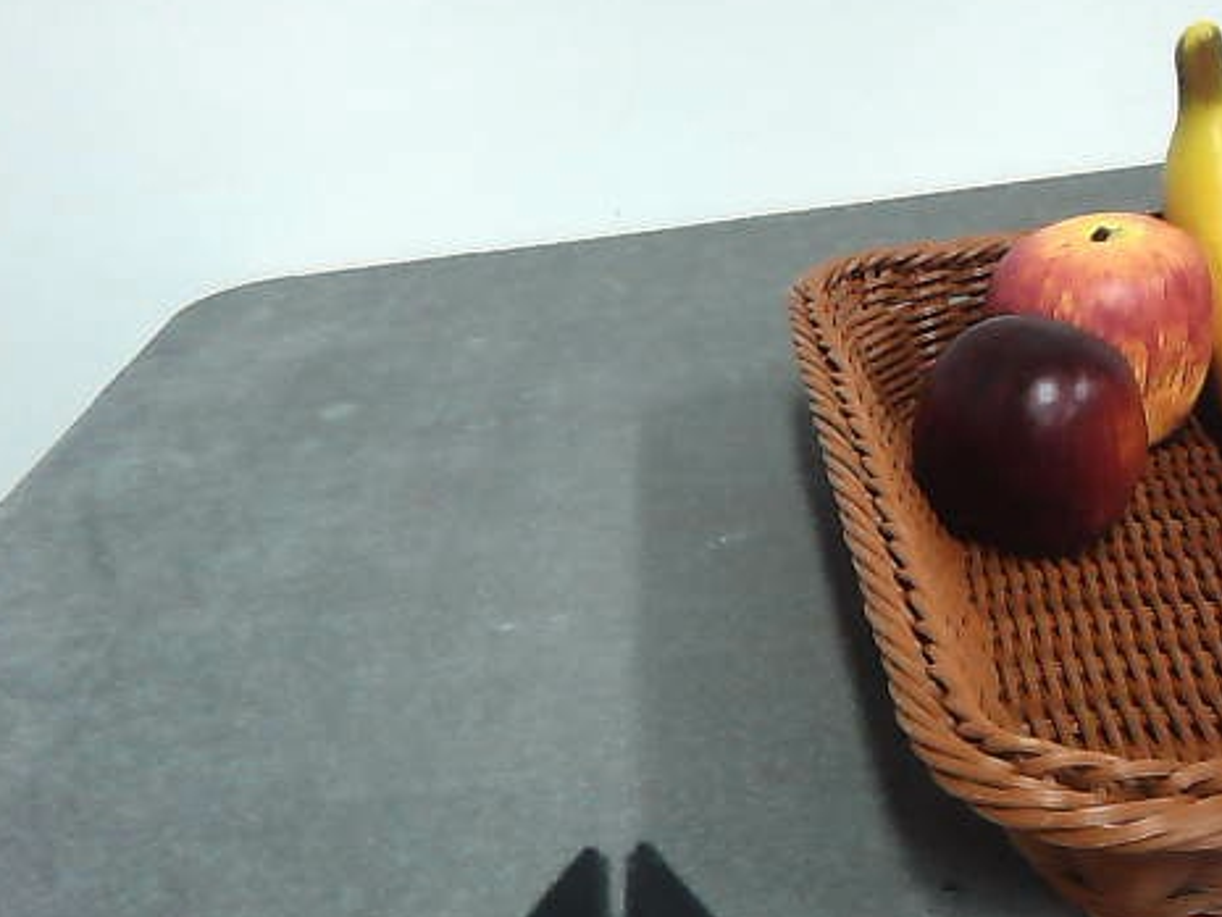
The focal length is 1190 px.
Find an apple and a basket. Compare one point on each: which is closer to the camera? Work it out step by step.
Apple: pixel (1120, 277), depth ≈ 35.4 cm
Basket: pixel (1186, 710), depth ≈ 28.9 cm
Comparison: 28.9 < 35.4
Closer: basket
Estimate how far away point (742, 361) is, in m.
0.53
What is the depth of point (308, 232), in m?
0.70
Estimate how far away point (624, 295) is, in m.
0.63
